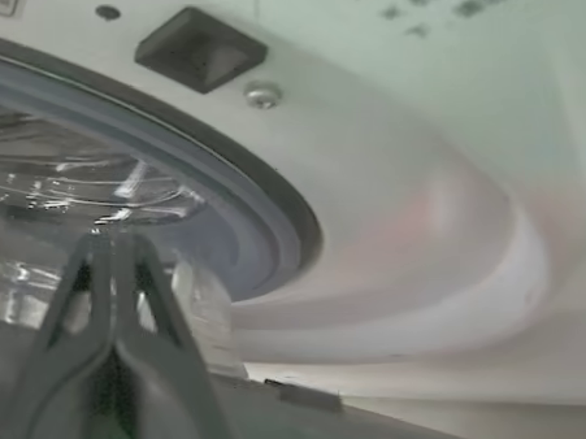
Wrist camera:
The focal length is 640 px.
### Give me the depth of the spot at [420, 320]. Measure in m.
0.346

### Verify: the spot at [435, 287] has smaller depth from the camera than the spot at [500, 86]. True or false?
False

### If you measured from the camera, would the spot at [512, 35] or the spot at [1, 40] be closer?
spot at [512, 35]

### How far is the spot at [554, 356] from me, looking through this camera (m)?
0.372

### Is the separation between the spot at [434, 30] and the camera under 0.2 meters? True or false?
True

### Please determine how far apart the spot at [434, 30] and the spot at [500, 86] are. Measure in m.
0.023

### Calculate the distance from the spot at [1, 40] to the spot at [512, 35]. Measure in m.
0.106

